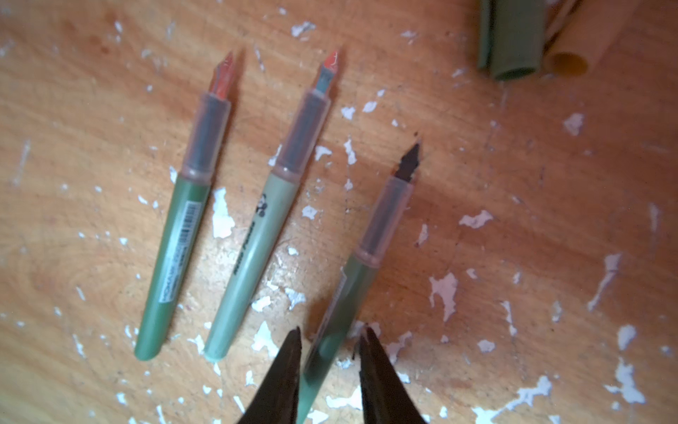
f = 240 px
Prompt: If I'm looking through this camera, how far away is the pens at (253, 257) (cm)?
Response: 9.6 cm

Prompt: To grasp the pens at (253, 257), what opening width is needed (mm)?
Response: 13 mm

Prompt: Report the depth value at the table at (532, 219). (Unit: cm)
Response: 9.0 cm

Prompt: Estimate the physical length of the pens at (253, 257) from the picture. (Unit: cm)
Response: 13.1 cm

